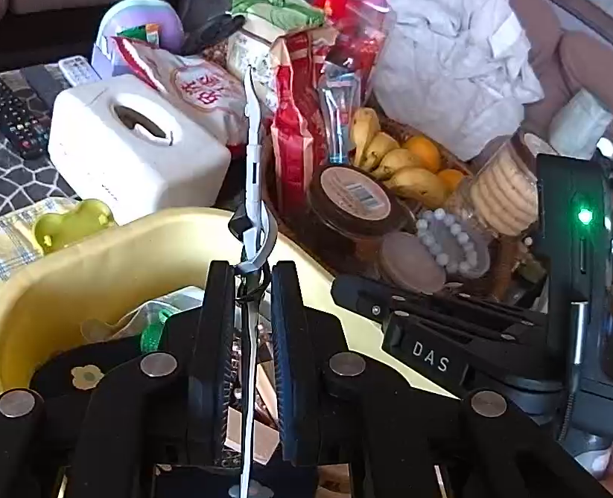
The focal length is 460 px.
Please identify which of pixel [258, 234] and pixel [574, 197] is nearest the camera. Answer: Pixel [258, 234].
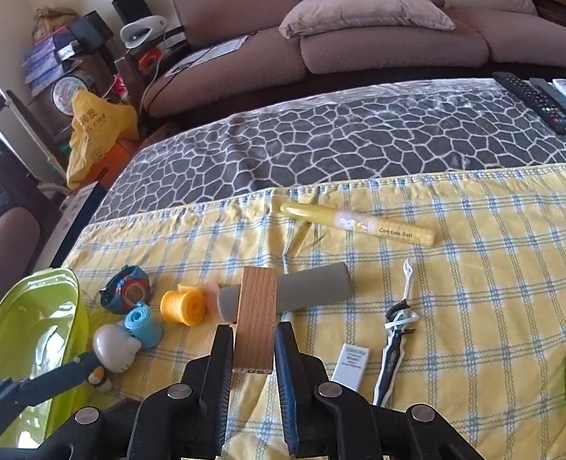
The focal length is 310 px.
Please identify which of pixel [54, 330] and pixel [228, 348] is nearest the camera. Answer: Pixel [228, 348].
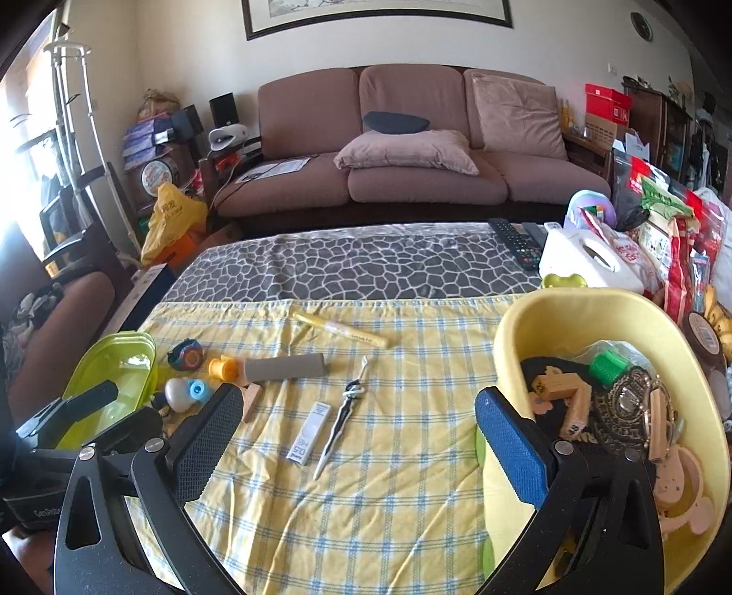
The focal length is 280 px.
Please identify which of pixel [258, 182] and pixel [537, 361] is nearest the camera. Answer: Pixel [537, 361].
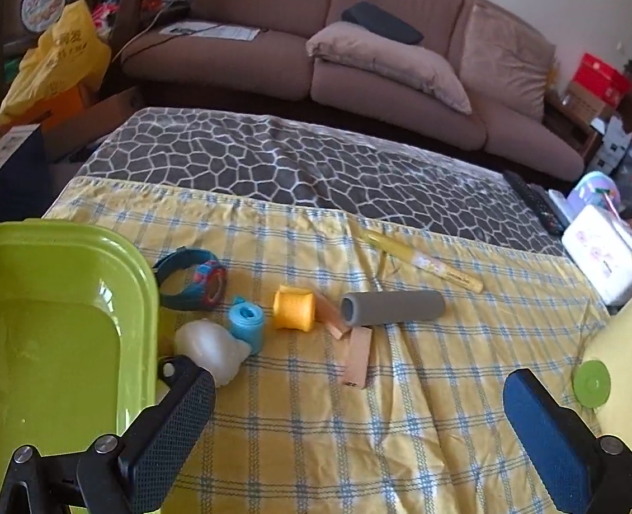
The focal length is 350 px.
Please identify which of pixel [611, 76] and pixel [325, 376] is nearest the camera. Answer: Pixel [325, 376].
